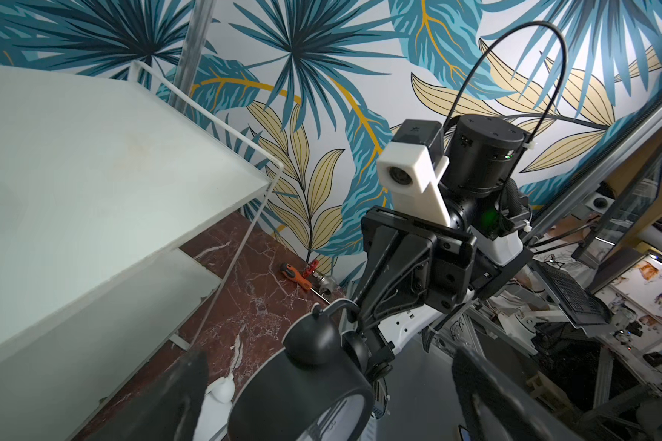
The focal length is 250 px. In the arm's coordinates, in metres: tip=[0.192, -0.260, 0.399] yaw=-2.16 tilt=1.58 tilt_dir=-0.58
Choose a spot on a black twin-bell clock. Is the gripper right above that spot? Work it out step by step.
Black twin-bell clock: pixel (301, 400)
Spot straight below the gripper: (266, 432)
Error right in the picture: about 0.016 m
Error up in the picture: about 0.016 m
Picture right, in the arm's axes = (cos(yaw), sin(yaw)) = (cos(-2.16), sin(-2.16)) = (-0.556, -0.831)
Picture up, in the arm's axes = (-sin(yaw), cos(yaw)) = (0.831, -0.556)
Move = error right * picture right + error up * picture up = 0.016 * (-0.556, -0.831) + 0.016 * (0.831, -0.556) = (0.004, -0.022) m
Target = tip + move = (0.192, -0.260) + (0.004, -0.022) = (0.196, -0.282) m
Distance to move = sqrt(0.004^2 + (-0.022)^2) = 0.022 m
Lined up (within 0.02 m)? 0.022 >= 0.02, so no
